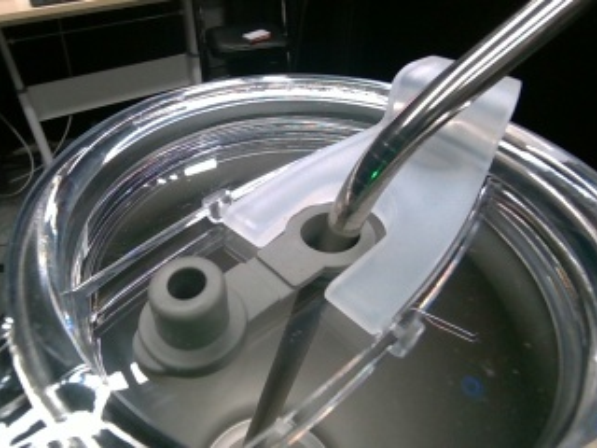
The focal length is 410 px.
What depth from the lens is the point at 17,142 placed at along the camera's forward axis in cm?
169.5

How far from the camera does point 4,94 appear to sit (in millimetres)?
1540

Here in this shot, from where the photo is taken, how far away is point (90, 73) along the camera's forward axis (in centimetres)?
170.7

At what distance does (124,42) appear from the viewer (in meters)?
1.759
